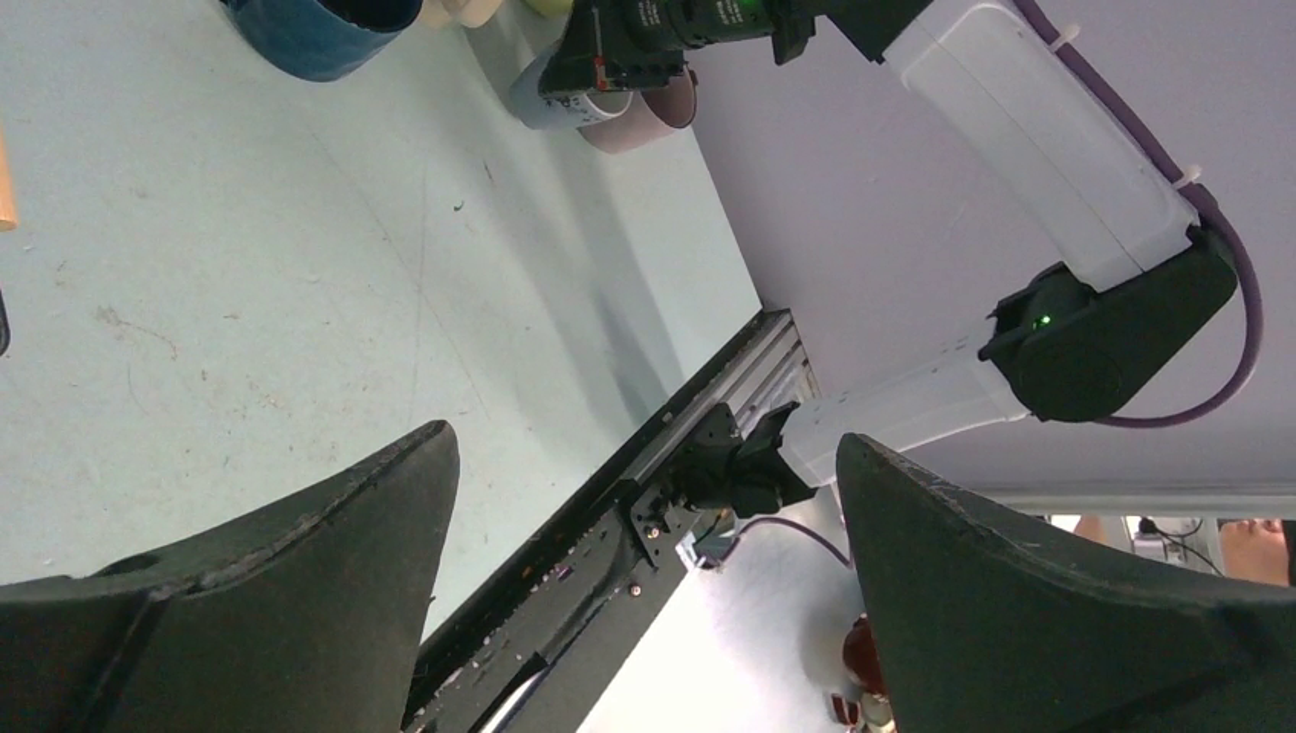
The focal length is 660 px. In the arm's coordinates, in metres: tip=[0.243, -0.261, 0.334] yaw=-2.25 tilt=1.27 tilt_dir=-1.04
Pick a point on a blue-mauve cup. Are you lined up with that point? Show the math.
Blue-mauve cup: pixel (317, 37)
Spot straight below the gripper: (209, 493)
Error right in the picture ≈ 0.006 m
Error up in the picture ≈ 0.265 m
Picture right, in the arm's axes = (cos(yaw), sin(yaw)) = (cos(-2.25), sin(-2.25)) = (-0.628, -0.778)
Picture up, in the arm's axes = (-sin(yaw), cos(yaw)) = (0.778, -0.628)
Move = error right · picture right + error up · picture up = 0.006 · (-0.628, -0.778) + 0.265 · (0.778, -0.628) = (0.202, -0.171) m
New position = tip + move = (0.243, -0.261) + (0.202, -0.171) = (0.445, -0.432) m
Distance to move = √(0.202² + (-0.171)²) = 0.265 m
Lined up (within 0.02 m)? 0.265 ≥ 0.02, so no
